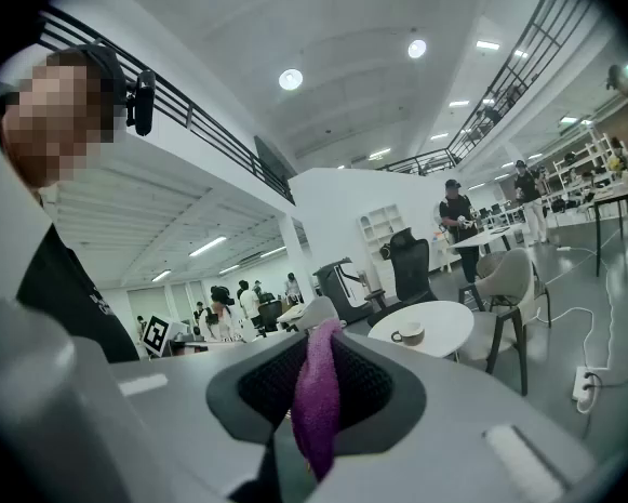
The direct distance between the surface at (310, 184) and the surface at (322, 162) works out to 2.81 m.
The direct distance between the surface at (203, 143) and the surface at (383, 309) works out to 2.95 m.
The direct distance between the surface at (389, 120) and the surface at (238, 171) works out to 6.26 m.
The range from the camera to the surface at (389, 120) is 5.03 m.
